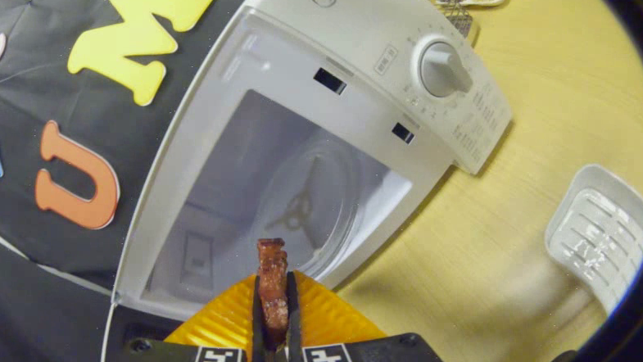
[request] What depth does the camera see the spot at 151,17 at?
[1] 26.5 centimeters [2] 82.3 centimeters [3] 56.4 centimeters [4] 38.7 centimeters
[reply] 4
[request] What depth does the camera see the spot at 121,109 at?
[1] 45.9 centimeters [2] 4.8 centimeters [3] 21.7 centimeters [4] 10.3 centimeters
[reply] 1
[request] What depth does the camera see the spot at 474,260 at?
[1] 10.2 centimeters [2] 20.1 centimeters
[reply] 2
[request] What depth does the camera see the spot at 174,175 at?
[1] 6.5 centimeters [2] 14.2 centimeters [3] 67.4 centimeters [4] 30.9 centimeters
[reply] 2
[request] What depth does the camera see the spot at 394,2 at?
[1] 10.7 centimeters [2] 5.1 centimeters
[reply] 1
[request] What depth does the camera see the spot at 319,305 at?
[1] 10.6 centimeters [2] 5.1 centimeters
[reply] 1
